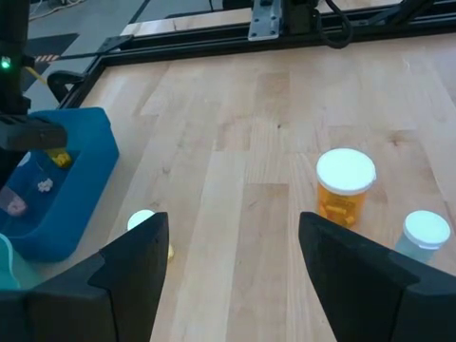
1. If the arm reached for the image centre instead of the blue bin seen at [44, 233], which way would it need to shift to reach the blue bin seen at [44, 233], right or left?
Left.
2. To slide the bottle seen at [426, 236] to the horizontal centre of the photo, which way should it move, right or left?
Left.
